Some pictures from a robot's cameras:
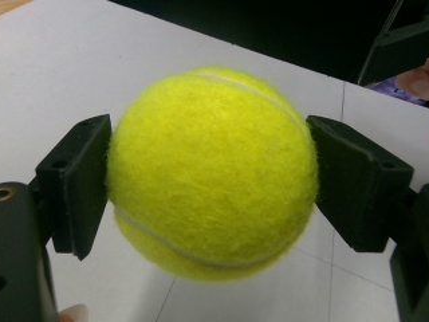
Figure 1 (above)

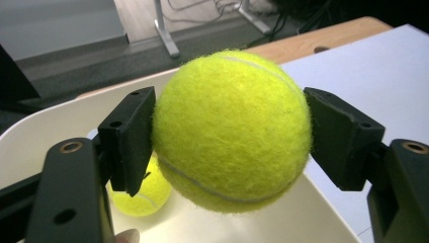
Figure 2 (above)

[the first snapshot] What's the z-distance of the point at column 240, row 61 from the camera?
About 35.4 cm
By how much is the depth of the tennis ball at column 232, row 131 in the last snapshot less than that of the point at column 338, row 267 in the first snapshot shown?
13.7 cm
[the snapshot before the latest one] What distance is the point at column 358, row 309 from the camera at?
About 18.7 cm
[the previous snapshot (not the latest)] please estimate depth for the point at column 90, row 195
About 8.1 cm
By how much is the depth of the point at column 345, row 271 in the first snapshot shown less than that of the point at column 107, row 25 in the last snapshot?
125.7 cm
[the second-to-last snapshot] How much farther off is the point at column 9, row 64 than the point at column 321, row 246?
About 4.9 cm
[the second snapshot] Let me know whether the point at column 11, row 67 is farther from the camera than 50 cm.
Yep
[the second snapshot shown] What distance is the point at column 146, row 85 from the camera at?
About 20.7 cm
